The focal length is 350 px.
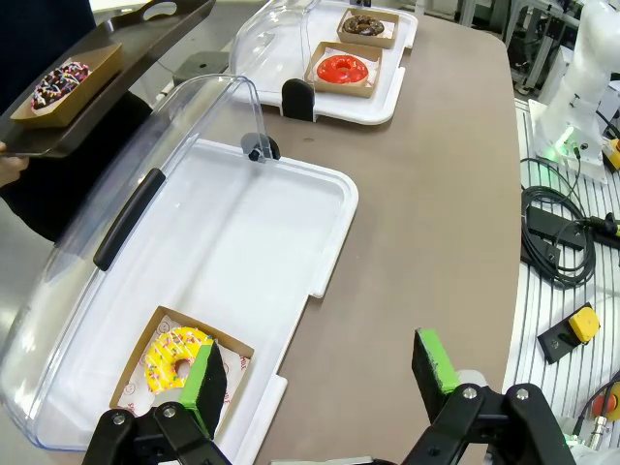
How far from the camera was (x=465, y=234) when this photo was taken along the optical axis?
1.496 ft

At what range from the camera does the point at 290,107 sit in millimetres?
556

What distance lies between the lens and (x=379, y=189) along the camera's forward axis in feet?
1.63

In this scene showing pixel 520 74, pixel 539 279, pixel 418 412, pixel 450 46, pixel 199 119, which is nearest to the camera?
pixel 199 119

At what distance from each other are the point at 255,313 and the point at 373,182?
0.25 m

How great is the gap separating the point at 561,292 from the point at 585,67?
1.637 feet

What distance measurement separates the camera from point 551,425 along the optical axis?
0.07m

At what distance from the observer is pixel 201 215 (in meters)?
0.48

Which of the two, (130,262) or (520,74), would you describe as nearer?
(130,262)

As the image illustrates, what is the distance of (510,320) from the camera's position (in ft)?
1.29

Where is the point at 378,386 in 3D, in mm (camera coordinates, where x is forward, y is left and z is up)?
(366, -77, -167)

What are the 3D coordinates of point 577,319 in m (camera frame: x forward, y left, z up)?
(0.486, -0.481, -0.147)

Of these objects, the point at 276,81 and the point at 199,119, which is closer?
the point at 199,119

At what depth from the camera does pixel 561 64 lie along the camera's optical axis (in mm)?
1449

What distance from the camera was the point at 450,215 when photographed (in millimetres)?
472

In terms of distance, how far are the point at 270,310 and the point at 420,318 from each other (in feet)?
0.59

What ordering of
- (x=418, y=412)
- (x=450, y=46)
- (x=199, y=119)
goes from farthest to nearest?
1. (x=450, y=46)
2. (x=418, y=412)
3. (x=199, y=119)

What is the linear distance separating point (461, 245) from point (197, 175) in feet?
1.31

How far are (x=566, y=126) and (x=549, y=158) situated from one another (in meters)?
0.09

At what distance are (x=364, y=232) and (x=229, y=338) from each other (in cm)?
22.0

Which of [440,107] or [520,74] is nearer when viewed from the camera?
[440,107]

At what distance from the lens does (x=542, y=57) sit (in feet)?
5.59

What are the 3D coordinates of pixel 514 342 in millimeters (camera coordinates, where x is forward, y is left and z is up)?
(518, -356, -182)
